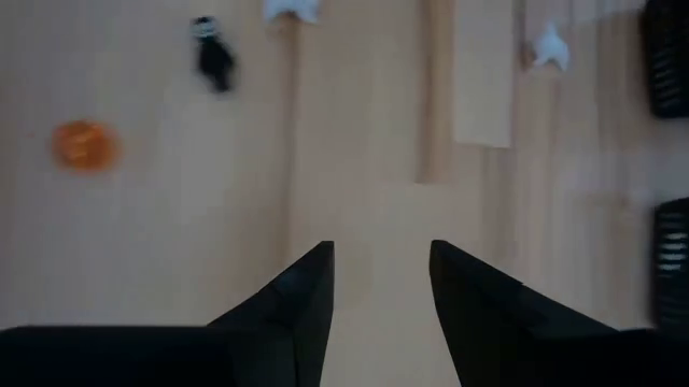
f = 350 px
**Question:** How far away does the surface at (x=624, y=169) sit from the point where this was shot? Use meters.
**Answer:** 0.241 meters.

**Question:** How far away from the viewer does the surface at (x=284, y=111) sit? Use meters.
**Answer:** 0.182 meters.

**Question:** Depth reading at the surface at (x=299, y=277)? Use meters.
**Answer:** 0.078 meters.

